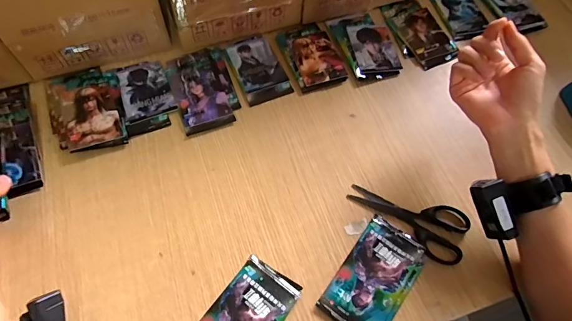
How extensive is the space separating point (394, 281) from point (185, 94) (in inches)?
15.03

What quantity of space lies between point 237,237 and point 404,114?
1.006ft

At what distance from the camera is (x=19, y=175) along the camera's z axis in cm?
47.5

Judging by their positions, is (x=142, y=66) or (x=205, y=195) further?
(x=142, y=66)

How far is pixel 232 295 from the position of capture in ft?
1.380

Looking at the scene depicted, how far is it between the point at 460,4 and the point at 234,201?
0.548 metres

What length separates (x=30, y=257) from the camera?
1.440ft

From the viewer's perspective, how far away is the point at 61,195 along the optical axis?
18.72 inches

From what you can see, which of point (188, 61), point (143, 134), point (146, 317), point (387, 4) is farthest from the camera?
point (387, 4)

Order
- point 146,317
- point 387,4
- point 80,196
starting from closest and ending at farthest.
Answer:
point 146,317 → point 80,196 → point 387,4

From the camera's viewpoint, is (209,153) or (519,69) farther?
(209,153)

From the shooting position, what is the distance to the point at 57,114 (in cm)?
52.0

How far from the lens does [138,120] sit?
20.83 inches

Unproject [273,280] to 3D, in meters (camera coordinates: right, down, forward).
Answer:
(-0.014, 0.140, 0.432)

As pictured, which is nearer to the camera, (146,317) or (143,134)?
(146,317)

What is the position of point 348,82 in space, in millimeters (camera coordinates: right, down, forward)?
(98, -122, 581)

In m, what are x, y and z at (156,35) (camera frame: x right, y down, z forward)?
(-0.196, -0.189, 0.562)

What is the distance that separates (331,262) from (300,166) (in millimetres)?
135

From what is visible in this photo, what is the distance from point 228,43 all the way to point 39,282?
0.421 m

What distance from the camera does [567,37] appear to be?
66.0 cm

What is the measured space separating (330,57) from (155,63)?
0.901ft

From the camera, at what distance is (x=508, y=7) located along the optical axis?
67.4 centimetres

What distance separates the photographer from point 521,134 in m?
0.417
